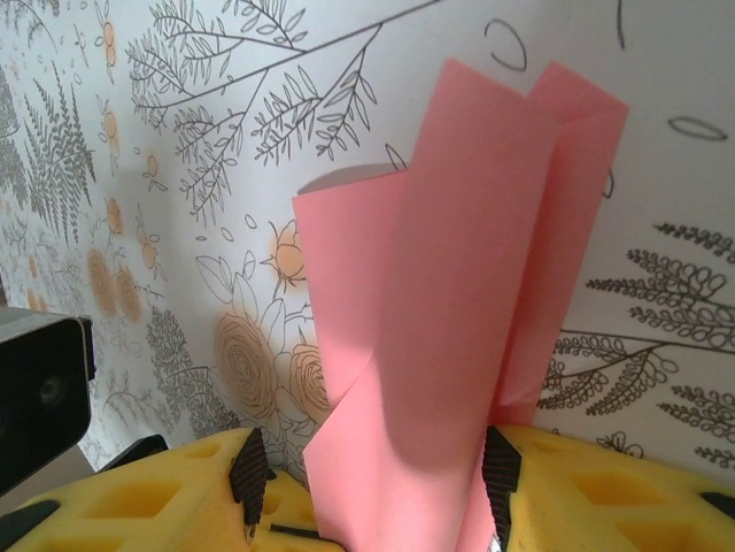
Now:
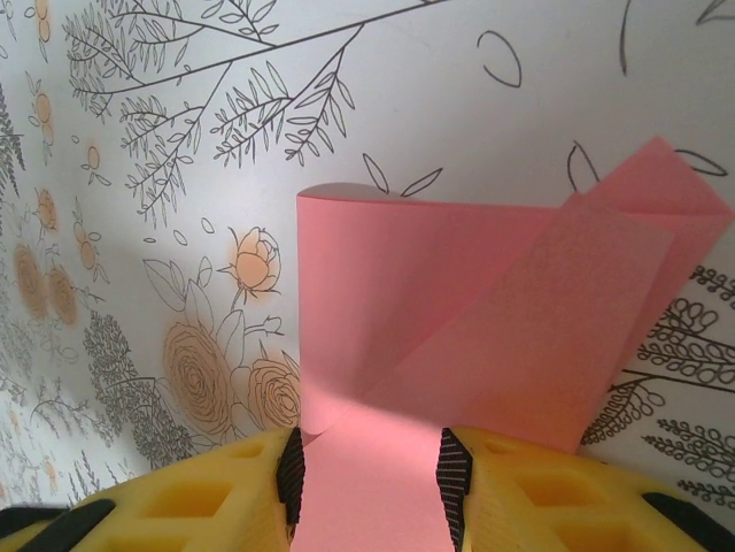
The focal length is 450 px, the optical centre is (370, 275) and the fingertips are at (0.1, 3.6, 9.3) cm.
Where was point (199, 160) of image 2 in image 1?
[242, 161]
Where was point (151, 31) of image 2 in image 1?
[198, 48]
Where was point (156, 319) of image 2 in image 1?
[208, 311]
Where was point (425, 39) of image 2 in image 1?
[437, 33]
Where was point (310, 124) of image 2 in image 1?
[338, 121]
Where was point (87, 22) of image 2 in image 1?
[146, 45]
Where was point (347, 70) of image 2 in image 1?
[369, 68]
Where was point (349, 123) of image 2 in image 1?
[372, 117]
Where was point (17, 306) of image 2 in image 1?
[91, 306]
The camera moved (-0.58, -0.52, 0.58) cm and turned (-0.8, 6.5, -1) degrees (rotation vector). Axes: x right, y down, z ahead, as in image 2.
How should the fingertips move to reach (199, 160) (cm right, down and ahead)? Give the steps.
Match in image 1: (242, 161)
Lens distortion: small
Corrected for the turn = (242, 161) rotated by (0.8, -6.5, 1) degrees = (186, 147)
Shift in x = 186 − 199 = -13 px
Pixels from centre = 186 − 370 = -184 px
Depth = (focal length × move right − pixels from centre × move ahead) / shift = (450 × (-0.58) − (-184) × 0.58) / (-13) = (-261 − (-106.72)) / (-13) = -154.28 / (-13) = 11.9 cm
Right of the camera = (x − centre x) × depth / focal length = (199 − 370) × 11.9 / 450 = -4.5 cm
Down from the camera = (y − centre y) × depth / focal length = (160 − 275) × 11.9 / 450 = -3.0 cm
From the fingertips = (right, down, depth) − fingertips = (-4.5, -3.0, 11.9) − (0.1, 3.6, 9.3) = (-4.6, -6.6, 2.6) cm
Between the fingers? no
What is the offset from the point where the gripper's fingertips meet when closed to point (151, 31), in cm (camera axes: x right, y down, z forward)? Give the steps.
Match in image 1: (198, 48)
Lens distortion: small, but the parallax is too slight for a reliable depth
Estimated depth ≈ 12.6 cm
Right of the camera = (x − centre x) × depth / focal length = (151 − 370) × 12.6 / 450 = -6.1 cm
Down from the camera = (y − centre y) × depth / focal length = (31 − 275) × 12.6 / 450 = -6.8 cm
From the fingertips = (right, down, depth) − fingertips = (-6.1, -6.8, 12.6) − (0.1, 3.6, 9.3) = (-6.2, -10.4, 3.3) cm
Between the fingers? no
